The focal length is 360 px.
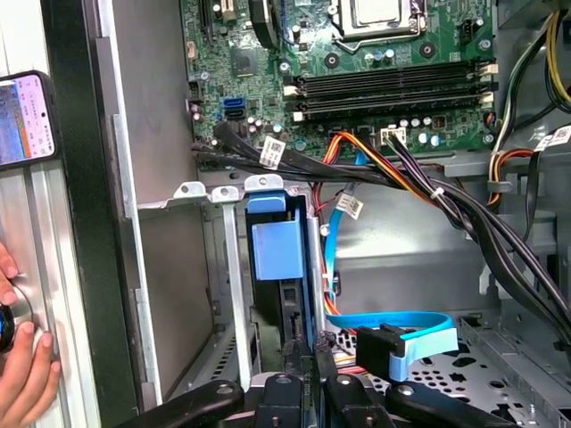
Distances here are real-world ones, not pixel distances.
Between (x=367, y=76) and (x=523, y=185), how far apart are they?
0.454 ft

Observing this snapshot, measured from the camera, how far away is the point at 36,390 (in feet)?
1.098

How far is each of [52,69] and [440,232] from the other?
293 millimetres

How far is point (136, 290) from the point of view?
157 millimetres

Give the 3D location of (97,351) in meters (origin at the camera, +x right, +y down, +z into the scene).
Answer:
(-0.082, 0.059, 0.154)

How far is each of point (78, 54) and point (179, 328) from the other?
6.76 inches

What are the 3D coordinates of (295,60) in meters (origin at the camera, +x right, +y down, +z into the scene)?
(0.009, -0.129, 0.286)

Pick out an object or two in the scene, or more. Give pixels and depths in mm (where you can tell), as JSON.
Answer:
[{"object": "disk", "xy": [279, 259], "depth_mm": 160}, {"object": "flat light-blue ribbon cable", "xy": [393, 323]}]

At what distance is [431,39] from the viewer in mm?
275

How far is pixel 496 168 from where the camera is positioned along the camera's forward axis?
0.262m

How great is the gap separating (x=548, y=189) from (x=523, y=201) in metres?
0.020

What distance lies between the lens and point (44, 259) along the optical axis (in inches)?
13.50

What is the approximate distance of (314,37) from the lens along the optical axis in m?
0.283

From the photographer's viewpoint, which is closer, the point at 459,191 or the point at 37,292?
the point at 459,191

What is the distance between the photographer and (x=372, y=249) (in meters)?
0.315

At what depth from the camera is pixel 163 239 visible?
233 millimetres

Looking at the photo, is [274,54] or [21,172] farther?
[21,172]

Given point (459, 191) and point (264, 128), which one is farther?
point (264, 128)
